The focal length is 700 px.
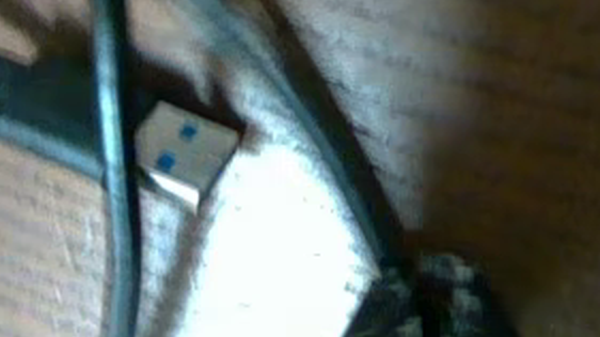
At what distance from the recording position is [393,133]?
9.2 centimetres

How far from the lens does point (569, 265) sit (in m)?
0.089

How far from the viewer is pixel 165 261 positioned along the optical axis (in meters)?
0.109

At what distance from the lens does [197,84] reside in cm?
9.9

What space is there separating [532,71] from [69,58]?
0.065 m

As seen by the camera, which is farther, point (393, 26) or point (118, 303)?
point (118, 303)

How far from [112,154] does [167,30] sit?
18 mm

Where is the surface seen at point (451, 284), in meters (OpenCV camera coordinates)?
(0.021, 0.016, 0.094)

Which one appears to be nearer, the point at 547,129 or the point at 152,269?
the point at 547,129

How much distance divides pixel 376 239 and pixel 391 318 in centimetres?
1.2

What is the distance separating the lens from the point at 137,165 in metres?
0.101

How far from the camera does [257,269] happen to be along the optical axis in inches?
4.12

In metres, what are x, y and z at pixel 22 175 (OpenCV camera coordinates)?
(-0.041, 0.001, 0.113)

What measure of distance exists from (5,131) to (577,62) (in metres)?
0.077

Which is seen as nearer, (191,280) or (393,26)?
(393,26)

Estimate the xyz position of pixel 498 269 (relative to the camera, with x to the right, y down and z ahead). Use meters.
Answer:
(0.027, 0.014, 0.093)

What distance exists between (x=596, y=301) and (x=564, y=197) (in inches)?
0.60

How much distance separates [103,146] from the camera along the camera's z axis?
0.099 m

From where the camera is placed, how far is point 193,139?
0.099 metres

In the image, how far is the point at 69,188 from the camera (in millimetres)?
111
